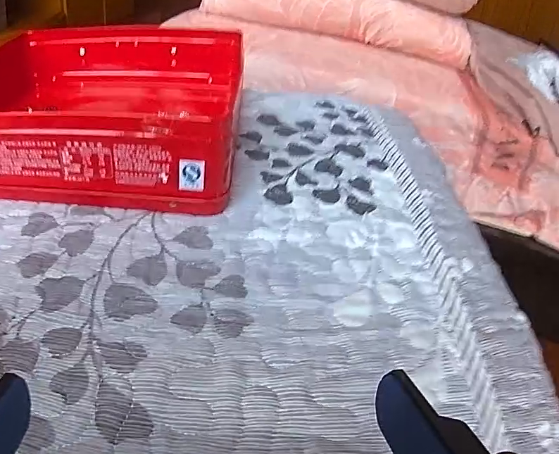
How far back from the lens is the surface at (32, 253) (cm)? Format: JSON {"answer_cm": 22.6}
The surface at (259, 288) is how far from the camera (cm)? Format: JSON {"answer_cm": 23.4}
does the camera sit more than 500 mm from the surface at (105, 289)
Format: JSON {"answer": false}
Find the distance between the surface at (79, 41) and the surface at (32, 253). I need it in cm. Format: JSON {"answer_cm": 28.9}
